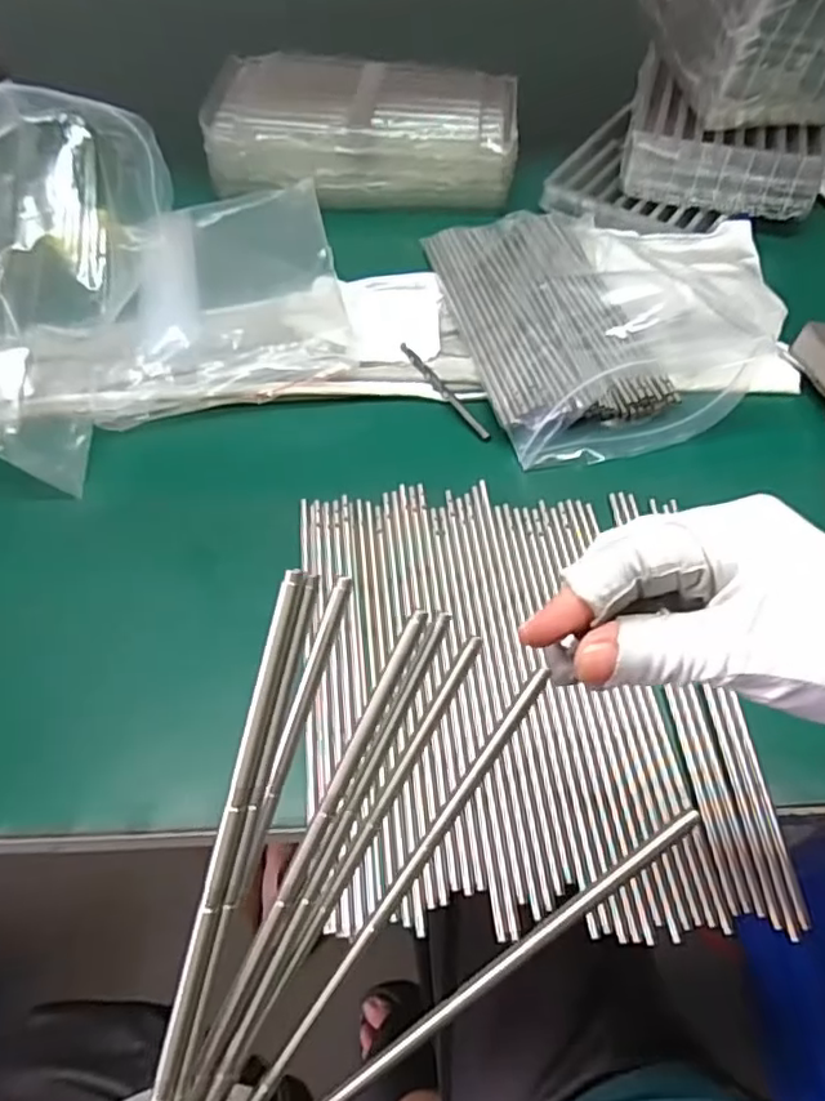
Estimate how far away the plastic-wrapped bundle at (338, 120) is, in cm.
70.0
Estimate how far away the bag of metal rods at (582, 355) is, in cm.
57.4
